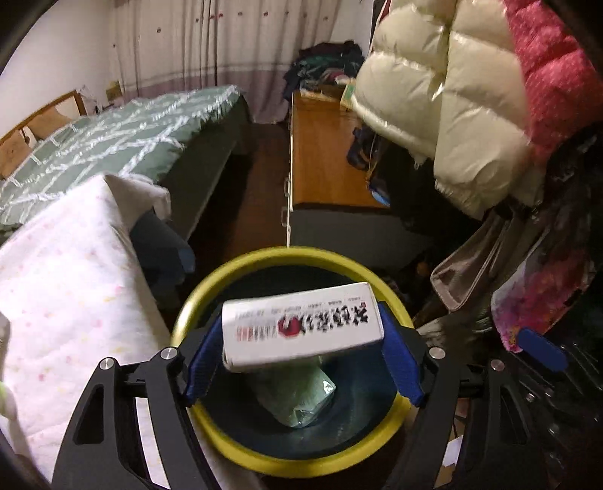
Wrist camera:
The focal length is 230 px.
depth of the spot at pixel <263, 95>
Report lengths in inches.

~88.9 inches

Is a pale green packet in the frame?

yes

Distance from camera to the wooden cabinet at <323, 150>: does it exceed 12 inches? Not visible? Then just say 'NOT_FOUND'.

yes

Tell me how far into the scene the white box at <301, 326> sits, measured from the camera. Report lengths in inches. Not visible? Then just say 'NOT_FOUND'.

~3.7 inches

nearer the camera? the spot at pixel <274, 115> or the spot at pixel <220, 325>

the spot at pixel <220, 325>

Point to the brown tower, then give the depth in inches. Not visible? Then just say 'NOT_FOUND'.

NOT_FOUND

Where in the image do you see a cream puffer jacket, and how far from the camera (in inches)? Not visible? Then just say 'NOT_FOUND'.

<441, 98>, 7.7 inches

